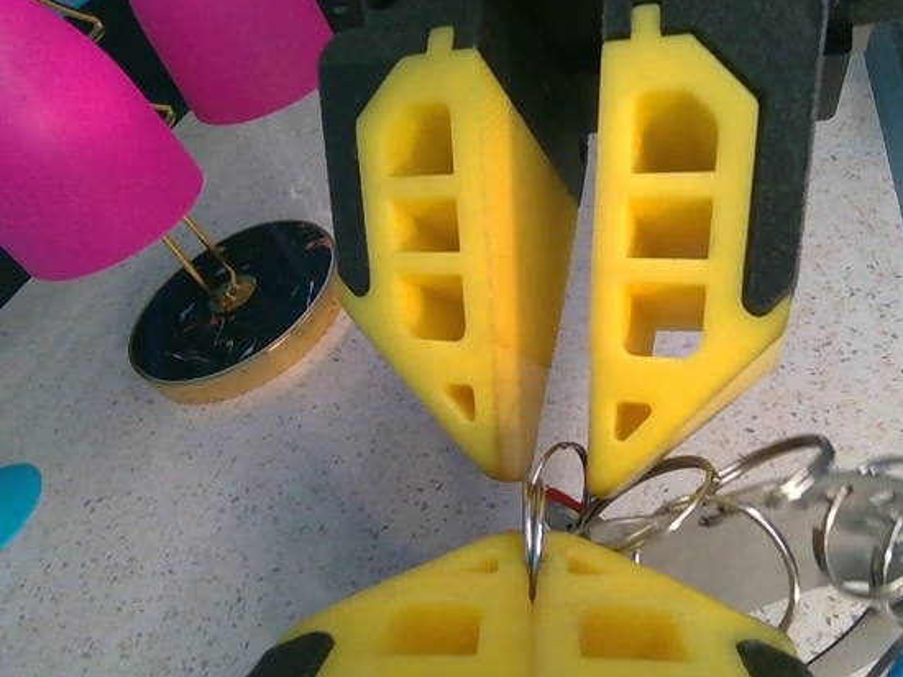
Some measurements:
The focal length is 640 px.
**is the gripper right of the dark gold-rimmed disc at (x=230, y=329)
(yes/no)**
yes

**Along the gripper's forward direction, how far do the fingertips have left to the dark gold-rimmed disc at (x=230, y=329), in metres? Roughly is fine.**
0.30 metres

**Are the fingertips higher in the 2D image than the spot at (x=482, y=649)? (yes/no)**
yes

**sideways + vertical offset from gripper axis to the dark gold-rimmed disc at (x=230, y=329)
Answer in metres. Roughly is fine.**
left by 0.20 metres, then down by 0.11 metres

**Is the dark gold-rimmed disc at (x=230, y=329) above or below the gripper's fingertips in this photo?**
above

